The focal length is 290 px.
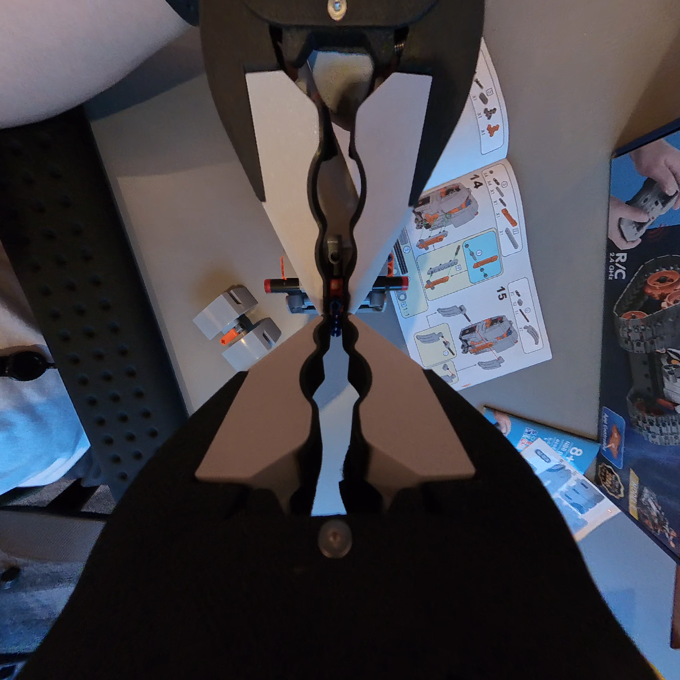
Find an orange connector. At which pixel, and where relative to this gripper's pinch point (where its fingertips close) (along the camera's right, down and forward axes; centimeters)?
[230, 335], offset (-10.0, 0.9, 11.3)

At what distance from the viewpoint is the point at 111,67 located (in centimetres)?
18.0

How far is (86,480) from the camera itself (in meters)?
0.451

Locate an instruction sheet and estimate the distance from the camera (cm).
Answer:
(471, 294), 26.1 cm

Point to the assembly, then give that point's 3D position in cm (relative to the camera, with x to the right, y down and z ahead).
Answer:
[334, 285], at (-0.3, -2.8, 14.7)

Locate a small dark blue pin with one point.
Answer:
[335,323]

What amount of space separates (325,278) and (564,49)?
0.904 feet

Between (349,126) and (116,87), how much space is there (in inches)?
9.11

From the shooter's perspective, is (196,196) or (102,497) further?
(102,497)

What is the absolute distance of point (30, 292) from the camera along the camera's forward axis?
25.3 centimetres

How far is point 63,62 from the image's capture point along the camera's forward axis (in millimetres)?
172

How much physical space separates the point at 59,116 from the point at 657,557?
0.721 meters

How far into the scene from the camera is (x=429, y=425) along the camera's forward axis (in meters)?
0.076

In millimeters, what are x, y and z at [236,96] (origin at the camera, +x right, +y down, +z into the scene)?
(-37, -87, 101)

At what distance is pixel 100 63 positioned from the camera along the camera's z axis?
0.577 ft

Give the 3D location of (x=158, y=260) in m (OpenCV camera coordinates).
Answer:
(-0.168, -0.073, 0.264)

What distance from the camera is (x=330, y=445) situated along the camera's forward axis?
0.994 feet

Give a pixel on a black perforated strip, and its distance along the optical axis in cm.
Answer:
[73,276], 24.8 cm

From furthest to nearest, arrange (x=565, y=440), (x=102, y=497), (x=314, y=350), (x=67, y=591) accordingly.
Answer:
(x=67, y=591) > (x=102, y=497) > (x=565, y=440) > (x=314, y=350)

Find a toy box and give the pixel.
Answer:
[644, 331]

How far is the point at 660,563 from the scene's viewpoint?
32.4cm

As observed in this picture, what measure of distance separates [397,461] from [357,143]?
11.0cm

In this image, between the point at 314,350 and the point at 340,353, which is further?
the point at 340,353
